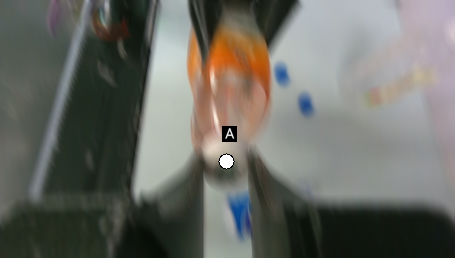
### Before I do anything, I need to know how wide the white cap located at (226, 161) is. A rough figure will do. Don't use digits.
one inch

